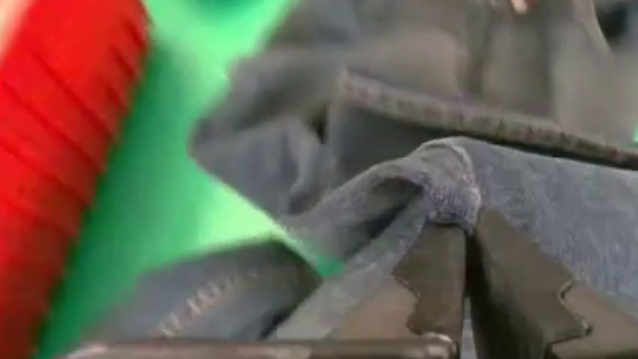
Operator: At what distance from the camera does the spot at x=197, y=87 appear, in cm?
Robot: 56.4 centimetres, roughly.
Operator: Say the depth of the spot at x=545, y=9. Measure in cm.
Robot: It's 50.8 centimetres away.
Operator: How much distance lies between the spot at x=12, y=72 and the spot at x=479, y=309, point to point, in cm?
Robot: Looks like 37.5 centimetres.
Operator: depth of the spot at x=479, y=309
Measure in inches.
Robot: 3.4 inches from the camera.
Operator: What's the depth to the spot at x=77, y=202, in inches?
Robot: I'd say 19.5 inches.
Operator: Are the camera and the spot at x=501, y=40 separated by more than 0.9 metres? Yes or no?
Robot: No.
